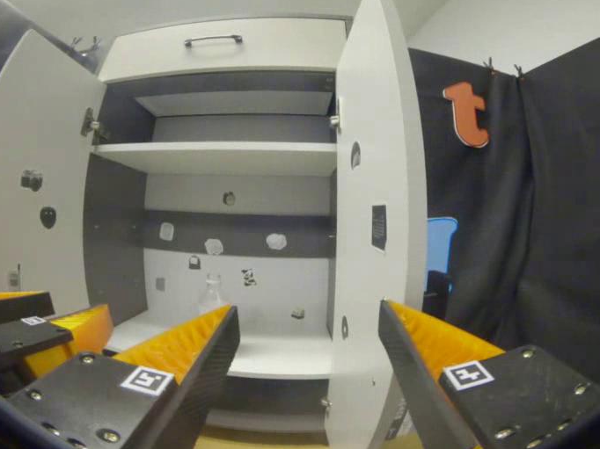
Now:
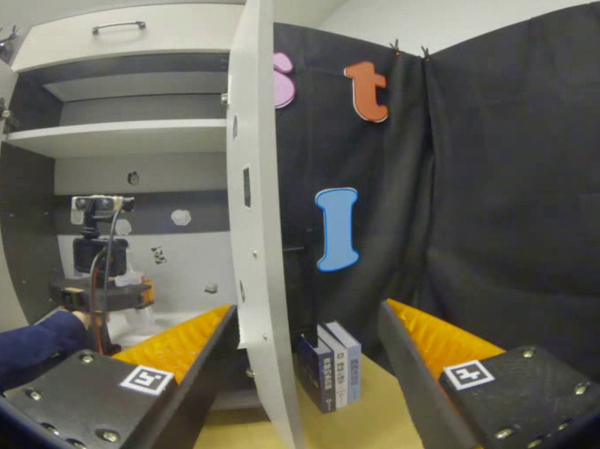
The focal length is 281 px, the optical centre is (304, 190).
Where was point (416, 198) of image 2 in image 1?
[514, 228]
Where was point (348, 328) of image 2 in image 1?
hidden
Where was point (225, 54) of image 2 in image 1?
[330, 72]
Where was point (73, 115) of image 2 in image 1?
[166, 131]
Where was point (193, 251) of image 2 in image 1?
[284, 276]
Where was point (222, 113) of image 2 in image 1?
[327, 136]
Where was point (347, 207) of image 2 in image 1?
[447, 237]
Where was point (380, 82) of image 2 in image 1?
[479, 104]
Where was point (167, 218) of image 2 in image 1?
[262, 241]
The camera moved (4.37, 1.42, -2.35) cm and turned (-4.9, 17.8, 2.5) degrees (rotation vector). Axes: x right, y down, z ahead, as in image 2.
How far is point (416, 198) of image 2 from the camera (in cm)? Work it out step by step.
Match in image 1: (514, 228)
Lens distortion: too large to triangulate
Depth ≈ 99.4 cm
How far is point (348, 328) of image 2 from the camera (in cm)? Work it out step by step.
Match in image 1: hidden, so can't triangulate
Depth ≈ 91.2 cm
